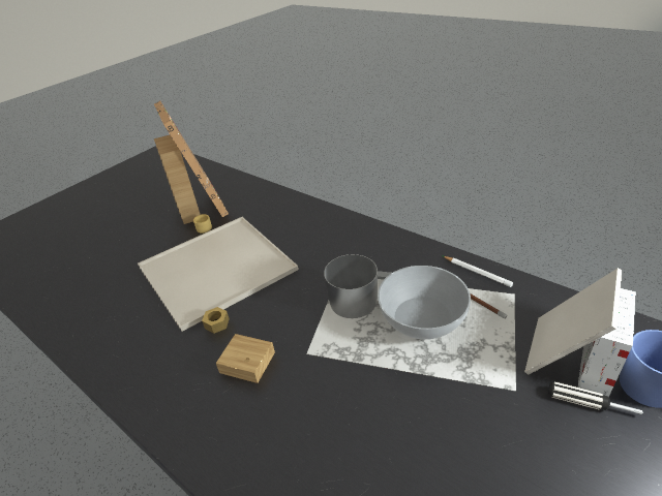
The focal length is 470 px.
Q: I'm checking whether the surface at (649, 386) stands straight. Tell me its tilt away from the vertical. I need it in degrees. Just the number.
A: 2
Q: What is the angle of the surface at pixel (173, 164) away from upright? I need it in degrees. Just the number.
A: 0
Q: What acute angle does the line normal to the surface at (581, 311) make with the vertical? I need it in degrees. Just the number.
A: 59
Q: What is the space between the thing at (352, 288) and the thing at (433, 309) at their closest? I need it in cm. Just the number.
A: 0.9
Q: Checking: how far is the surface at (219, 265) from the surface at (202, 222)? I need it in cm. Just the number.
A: 13.8
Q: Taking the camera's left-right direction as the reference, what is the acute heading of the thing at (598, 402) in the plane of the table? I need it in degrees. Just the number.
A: 23
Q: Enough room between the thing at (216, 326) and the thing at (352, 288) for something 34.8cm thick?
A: No.
